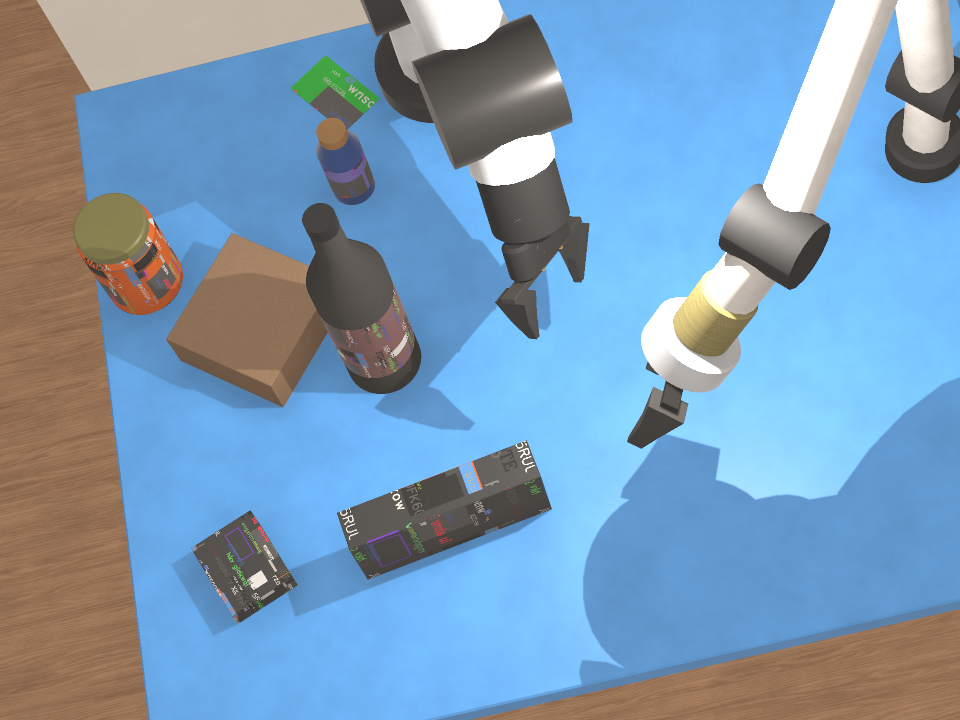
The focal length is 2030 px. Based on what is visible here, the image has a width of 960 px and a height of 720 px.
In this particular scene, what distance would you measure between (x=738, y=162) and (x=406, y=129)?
35.3 centimetres

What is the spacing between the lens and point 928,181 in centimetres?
203.0

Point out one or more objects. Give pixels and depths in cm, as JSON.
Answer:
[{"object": "card", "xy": [335, 92], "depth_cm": 218.5}]

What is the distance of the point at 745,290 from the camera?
1.594m

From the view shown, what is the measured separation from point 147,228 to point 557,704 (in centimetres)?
106.7

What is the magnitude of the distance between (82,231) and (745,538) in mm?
713

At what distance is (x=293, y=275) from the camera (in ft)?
6.687

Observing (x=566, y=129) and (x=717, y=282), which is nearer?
(x=717, y=282)

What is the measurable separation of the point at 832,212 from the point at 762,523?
0.338 metres

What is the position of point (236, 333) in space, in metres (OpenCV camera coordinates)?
(-0.242, -0.026, 2.021)

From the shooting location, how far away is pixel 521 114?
169.0 centimetres

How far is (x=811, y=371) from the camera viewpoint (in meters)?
1.972

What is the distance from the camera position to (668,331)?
1653 mm

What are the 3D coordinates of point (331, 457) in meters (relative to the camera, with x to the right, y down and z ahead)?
(-0.147, 0.096, 2.009)

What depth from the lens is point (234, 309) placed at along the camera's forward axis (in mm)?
2032

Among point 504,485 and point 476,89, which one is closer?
point 476,89

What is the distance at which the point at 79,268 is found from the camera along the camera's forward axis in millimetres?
3176

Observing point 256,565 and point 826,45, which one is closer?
point 826,45
